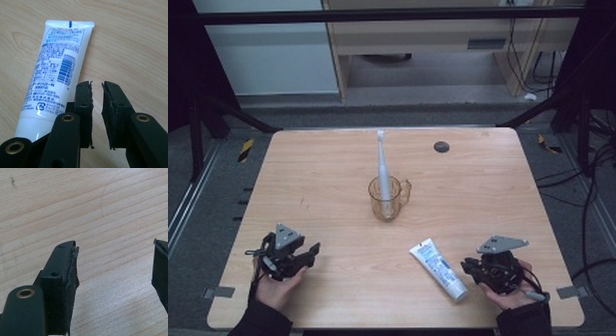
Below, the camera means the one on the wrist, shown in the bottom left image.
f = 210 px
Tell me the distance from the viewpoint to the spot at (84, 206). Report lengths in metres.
The distance from the camera to the spot at (84, 206) is 0.174 metres.
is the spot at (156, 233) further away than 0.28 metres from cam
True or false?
False
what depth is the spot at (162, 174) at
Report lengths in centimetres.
The spot at (162, 174) appears at a camera distance of 18.7 centimetres.
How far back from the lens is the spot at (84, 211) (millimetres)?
The spot at (84, 211) lies at roughly 172 millimetres from the camera.
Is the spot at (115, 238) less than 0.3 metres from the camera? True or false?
True
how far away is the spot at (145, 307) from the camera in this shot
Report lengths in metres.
In this image, the depth of the spot at (145, 307) is roughly 0.132 metres.
